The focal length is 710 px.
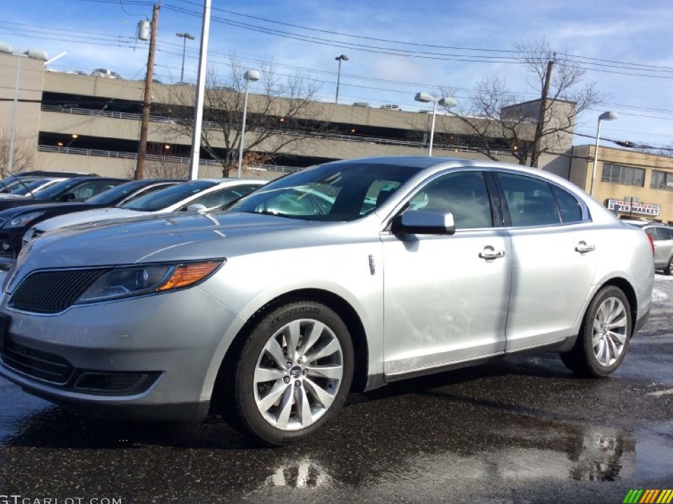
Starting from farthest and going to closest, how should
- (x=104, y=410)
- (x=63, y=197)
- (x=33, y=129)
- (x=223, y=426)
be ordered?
(x=33, y=129) > (x=63, y=197) > (x=223, y=426) > (x=104, y=410)

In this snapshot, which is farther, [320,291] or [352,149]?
[352,149]

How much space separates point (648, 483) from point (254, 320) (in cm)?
221

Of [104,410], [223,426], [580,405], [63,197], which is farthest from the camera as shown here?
[63,197]

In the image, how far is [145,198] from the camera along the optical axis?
9279mm

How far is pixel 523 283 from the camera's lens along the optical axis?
16.3ft

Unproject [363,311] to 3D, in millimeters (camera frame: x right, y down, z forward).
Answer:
(151, 341, 4057)

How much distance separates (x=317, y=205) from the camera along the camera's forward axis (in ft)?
15.4

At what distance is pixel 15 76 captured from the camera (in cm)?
5185

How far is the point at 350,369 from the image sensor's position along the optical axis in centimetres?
404

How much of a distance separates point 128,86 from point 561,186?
52.1 metres

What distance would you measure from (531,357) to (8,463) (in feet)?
16.1

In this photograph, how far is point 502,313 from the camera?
484cm

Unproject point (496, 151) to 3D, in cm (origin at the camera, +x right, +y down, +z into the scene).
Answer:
(1064, -671, 4729)

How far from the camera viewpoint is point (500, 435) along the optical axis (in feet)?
14.2

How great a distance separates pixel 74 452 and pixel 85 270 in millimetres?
928

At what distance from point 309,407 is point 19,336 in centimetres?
156

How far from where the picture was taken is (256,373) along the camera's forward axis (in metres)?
3.67

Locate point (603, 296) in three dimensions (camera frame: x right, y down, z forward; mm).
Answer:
(2145, 357, 5711)

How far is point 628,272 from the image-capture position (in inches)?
232

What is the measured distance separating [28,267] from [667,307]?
1050 cm

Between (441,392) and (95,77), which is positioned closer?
(441,392)

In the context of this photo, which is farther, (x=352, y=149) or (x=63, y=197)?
(x=352, y=149)
